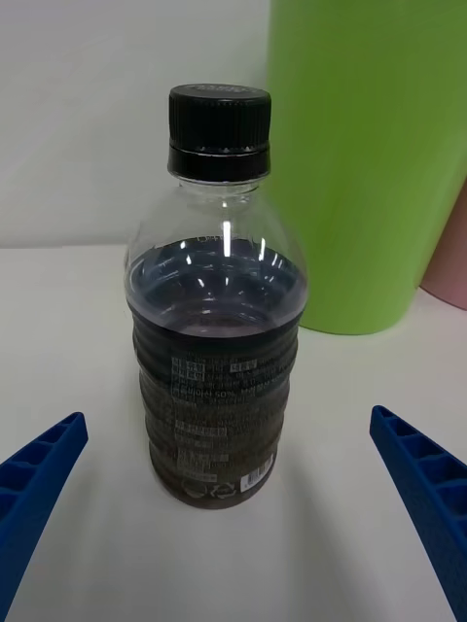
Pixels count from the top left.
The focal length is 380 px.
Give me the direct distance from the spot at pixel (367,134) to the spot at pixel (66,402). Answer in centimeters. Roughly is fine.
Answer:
25 cm
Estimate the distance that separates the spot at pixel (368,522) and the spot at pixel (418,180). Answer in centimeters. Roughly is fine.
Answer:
20 cm
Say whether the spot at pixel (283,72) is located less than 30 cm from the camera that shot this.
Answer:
Yes
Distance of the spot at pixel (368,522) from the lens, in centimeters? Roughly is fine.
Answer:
19 cm
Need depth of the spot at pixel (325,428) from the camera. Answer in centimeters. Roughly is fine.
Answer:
24 cm
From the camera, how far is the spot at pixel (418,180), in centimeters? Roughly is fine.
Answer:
24 cm
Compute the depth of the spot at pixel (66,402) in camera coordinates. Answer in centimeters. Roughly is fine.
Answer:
24 cm
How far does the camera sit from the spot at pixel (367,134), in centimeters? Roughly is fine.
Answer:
22 cm
